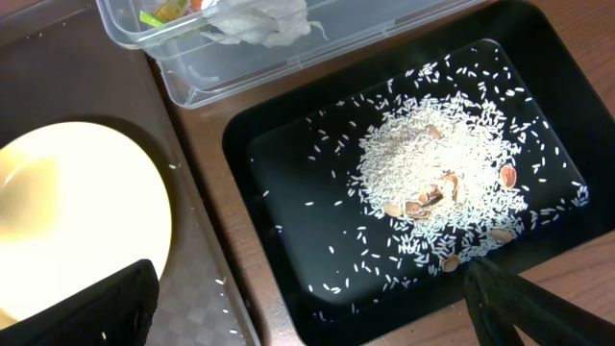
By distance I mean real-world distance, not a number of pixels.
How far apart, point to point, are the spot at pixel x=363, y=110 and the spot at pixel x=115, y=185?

0.229 metres

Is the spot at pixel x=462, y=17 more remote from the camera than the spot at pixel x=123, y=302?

yes

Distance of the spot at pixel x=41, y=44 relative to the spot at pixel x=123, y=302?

0.345 metres

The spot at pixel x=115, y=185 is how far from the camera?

0.274 metres

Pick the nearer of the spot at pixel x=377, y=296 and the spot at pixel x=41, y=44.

the spot at pixel x=377, y=296

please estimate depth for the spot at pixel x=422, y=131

0.265 metres

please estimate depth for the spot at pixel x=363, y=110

0.272 metres

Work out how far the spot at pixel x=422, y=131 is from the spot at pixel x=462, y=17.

0.096 metres

